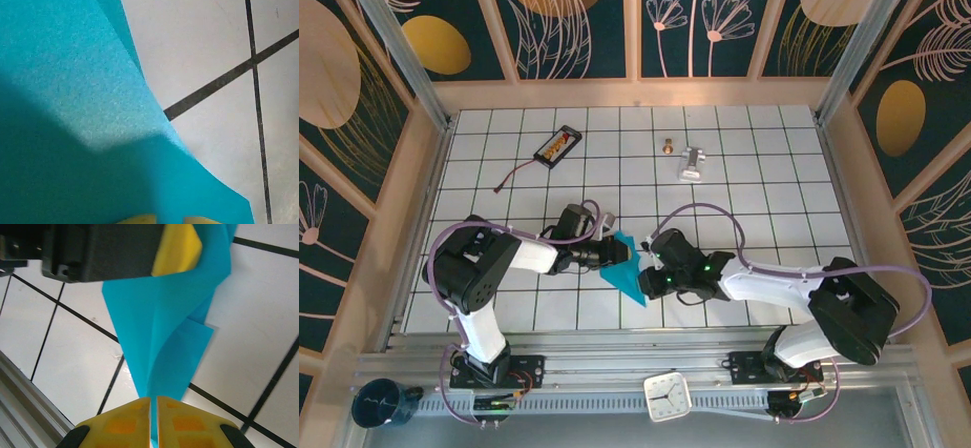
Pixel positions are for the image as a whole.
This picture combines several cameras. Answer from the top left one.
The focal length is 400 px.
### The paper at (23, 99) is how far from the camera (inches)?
2.7in

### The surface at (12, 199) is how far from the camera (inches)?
2.8in

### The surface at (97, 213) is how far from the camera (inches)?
3.2in

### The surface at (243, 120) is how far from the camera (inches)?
5.7in

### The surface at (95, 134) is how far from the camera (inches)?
3.1in

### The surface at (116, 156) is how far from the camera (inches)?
3.3in

